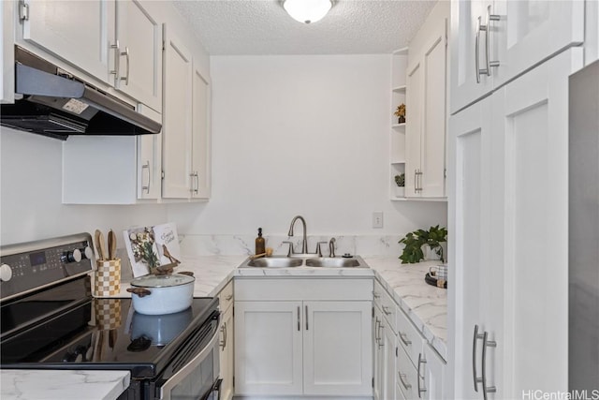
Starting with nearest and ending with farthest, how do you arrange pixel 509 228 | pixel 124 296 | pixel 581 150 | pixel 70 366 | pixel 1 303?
pixel 581 150
pixel 509 228
pixel 70 366
pixel 1 303
pixel 124 296

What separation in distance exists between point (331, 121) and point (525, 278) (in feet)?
8.05

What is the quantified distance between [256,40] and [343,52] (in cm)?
66

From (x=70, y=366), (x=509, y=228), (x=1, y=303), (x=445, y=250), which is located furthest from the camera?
(x=445, y=250)

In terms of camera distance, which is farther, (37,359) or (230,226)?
(230,226)

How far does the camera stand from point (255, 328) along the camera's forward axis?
2518 millimetres

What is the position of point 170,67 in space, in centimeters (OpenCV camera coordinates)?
(-67, -69, 210)

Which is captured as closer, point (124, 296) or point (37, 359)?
point (37, 359)

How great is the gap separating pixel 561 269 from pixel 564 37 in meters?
0.34

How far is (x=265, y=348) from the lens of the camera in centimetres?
253

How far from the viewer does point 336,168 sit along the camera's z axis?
306 centimetres

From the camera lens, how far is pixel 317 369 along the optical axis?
2.54m

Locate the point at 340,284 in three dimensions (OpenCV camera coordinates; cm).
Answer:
(25, 52, 250)

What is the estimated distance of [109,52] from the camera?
4.65 ft

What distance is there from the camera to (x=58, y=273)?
59.4 inches

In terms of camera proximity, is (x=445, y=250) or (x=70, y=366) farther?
(x=445, y=250)

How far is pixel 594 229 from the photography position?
53cm

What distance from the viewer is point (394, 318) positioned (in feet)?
6.20

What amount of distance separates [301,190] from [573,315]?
8.31ft

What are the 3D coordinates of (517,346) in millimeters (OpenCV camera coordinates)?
(405, 272, 750)

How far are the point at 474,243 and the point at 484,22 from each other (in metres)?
0.50

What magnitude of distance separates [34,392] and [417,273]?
1.90 meters

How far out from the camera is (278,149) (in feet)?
10.1
